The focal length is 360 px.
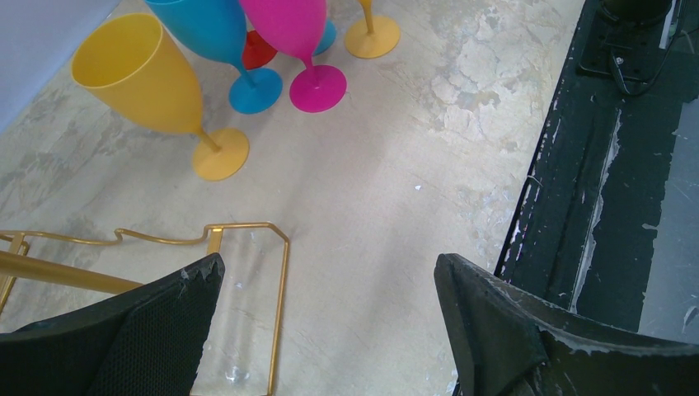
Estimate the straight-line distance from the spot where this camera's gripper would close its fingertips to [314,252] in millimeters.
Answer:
221

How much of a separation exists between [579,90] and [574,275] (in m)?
0.206

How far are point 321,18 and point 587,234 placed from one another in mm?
321

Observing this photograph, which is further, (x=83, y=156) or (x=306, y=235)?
(x=83, y=156)

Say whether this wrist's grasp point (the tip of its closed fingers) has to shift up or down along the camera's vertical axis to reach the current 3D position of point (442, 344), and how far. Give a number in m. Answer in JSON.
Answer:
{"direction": "down", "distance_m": 0.100}

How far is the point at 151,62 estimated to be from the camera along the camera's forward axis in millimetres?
277

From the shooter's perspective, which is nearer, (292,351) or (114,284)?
(114,284)

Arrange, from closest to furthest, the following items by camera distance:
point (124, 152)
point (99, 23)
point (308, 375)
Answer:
1. point (308, 375)
2. point (124, 152)
3. point (99, 23)

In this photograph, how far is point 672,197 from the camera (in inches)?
12.51

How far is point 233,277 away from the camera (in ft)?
1.209

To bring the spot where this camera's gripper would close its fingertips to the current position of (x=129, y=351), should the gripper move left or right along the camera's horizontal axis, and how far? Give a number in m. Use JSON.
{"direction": "left", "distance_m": 0.047}

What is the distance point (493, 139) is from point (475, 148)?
0.022m

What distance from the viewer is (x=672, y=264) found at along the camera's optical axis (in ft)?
0.974

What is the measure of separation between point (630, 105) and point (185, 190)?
0.499m

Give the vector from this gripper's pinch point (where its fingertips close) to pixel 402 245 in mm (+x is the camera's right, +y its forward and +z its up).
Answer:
(55, 203, -19)

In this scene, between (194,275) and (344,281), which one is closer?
(194,275)

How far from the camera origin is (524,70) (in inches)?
16.10

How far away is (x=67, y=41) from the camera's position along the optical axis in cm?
58.1

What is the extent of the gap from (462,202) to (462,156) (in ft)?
0.176

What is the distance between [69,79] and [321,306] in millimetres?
547

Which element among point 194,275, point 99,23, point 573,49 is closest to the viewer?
point 194,275

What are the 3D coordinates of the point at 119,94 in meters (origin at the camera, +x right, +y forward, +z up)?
(-0.189, 0.281, 0.086)

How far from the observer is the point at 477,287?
11.4cm

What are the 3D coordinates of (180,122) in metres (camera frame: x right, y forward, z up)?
(-0.166, 0.336, 0.075)

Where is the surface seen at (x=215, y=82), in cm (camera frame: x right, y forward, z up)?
(-19.3, 48.8, 16.4)

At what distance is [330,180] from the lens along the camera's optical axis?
0.395 metres

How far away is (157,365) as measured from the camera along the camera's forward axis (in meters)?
0.097
